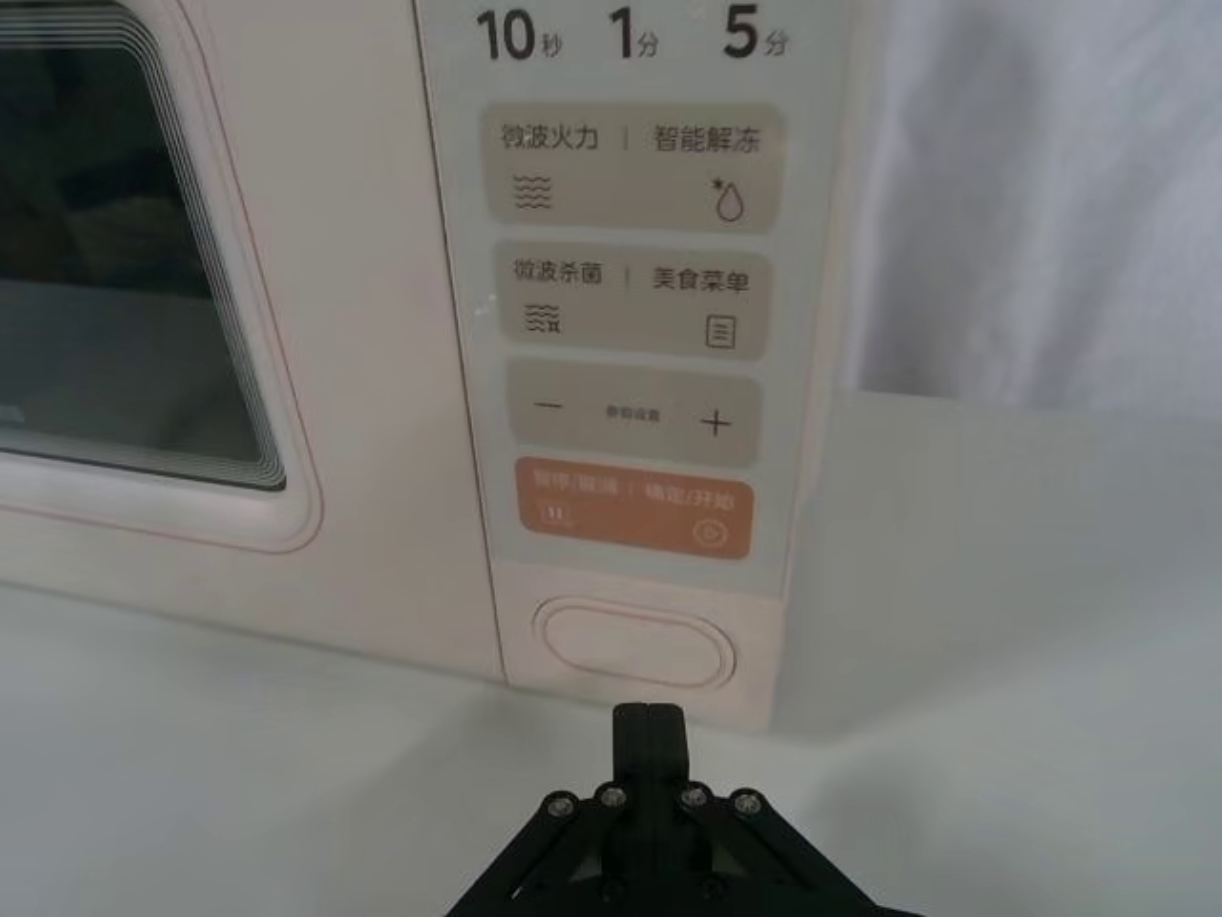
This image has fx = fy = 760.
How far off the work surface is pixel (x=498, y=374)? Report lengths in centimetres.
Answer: Approx. 12.2 centimetres
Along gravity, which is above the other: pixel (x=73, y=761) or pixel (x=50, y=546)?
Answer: Pixel (x=50, y=546)
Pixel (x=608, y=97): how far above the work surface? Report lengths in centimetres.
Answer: Approx. 18.2 centimetres
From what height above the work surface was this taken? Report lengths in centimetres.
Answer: Approx. 20.1 centimetres
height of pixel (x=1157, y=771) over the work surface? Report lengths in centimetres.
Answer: Approx. 0.0 centimetres
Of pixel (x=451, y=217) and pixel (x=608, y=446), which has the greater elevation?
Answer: Pixel (x=451, y=217)
